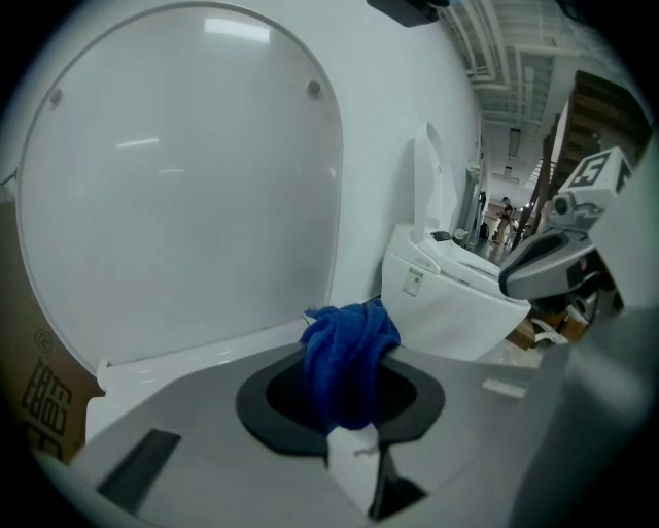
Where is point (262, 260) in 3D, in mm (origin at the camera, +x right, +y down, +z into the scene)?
(-71, -4, 151)

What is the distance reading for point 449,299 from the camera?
46.0cm

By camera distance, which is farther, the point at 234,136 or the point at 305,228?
the point at 305,228

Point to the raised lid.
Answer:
(185, 186)

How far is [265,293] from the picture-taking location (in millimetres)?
166

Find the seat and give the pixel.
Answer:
(196,361)

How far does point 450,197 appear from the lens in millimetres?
684

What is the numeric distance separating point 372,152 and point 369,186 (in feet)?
0.41

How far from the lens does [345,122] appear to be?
1.249 feet

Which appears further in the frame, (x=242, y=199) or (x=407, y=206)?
(x=407, y=206)

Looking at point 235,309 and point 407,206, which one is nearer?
point 235,309

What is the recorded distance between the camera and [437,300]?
0.49 metres

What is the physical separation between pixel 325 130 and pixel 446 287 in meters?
0.56

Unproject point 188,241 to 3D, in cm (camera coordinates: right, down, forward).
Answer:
(-12.1, -1.9, 10.4)

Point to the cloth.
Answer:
(348, 355)

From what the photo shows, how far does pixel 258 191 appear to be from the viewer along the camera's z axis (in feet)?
0.41

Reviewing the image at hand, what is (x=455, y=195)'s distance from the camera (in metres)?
0.67

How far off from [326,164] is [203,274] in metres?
0.17

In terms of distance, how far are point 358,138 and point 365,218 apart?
28.5 cm

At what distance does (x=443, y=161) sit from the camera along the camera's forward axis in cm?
64.9
